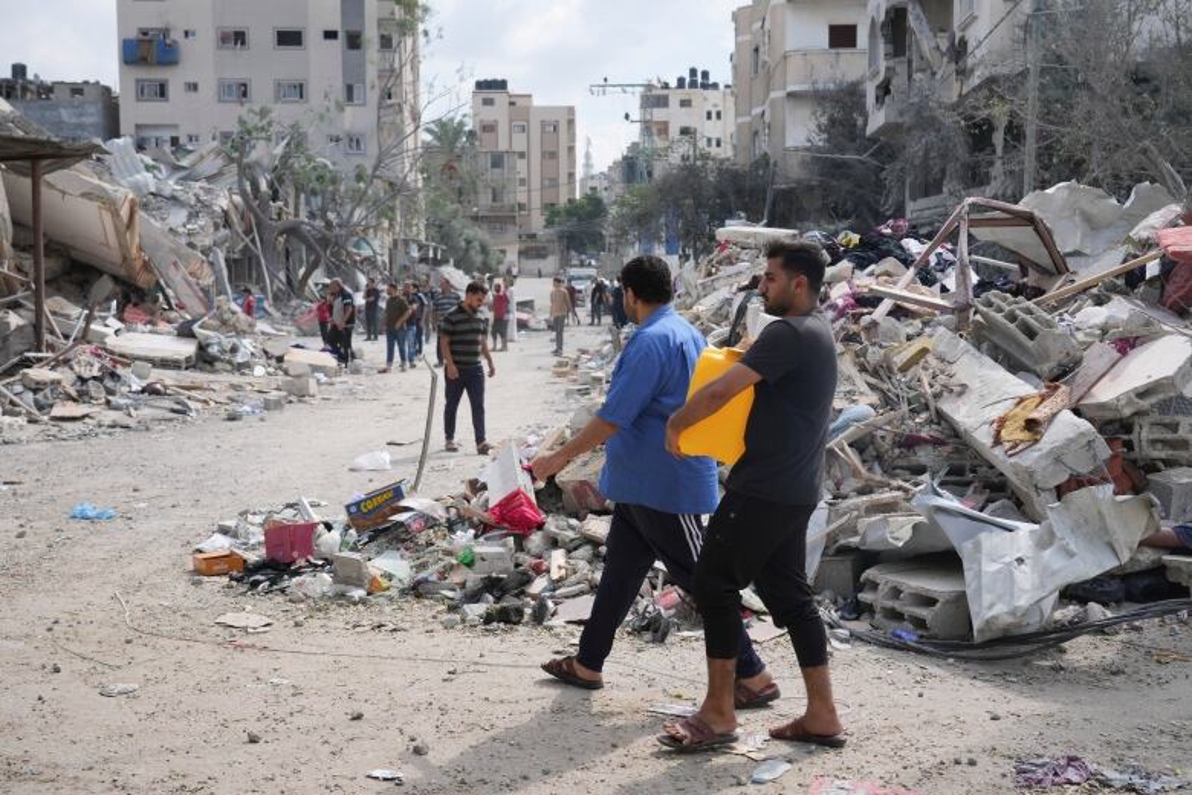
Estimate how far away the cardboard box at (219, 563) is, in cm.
677.7
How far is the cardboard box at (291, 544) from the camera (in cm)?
675.8
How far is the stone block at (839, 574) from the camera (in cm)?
608.2
